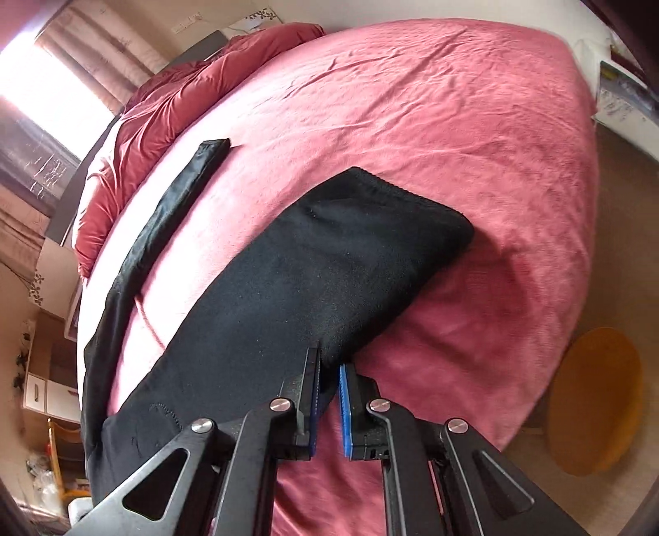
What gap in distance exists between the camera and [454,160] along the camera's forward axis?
0.228m

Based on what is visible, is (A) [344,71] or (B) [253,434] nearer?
(B) [253,434]

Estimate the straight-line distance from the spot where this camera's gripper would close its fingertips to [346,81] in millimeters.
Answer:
538

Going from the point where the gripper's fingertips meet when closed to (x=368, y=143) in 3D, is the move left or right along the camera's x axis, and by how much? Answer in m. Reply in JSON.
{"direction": "right", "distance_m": 0.057}

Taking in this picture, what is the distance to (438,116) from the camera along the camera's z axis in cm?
26.4

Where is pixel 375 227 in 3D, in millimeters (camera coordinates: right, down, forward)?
(40, -48, 194)

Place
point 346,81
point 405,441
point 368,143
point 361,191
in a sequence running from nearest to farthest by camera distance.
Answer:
1. point 405,441
2. point 361,191
3. point 368,143
4. point 346,81

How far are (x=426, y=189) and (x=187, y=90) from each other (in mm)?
1138

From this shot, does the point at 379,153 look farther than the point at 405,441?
Yes

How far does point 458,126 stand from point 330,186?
0.653ft

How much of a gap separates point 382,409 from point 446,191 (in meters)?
0.219

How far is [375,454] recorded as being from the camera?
69 millimetres

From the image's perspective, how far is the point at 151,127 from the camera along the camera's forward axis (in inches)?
28.12

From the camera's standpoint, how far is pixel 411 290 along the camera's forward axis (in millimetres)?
167

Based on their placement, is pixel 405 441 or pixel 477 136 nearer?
pixel 405 441

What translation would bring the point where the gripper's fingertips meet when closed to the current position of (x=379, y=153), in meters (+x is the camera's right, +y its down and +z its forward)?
(0.066, -0.200, 0.143)

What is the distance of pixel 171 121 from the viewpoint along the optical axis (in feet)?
2.432

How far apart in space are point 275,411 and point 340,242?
14.8cm

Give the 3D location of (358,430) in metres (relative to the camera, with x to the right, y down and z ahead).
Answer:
(0.012, 0.047, 0.075)

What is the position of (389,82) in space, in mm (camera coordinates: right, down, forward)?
(120, -377, 340)

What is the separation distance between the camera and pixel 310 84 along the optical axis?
0.453 metres

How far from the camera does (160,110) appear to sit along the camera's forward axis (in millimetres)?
719

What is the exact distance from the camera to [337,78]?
1.377 feet

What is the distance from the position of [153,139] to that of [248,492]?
1181 millimetres

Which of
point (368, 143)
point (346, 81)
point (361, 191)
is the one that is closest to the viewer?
point (361, 191)

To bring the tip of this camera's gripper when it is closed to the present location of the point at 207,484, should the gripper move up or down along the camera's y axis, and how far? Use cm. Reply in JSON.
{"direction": "down", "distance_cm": 2.0}

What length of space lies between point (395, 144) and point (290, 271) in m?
0.208
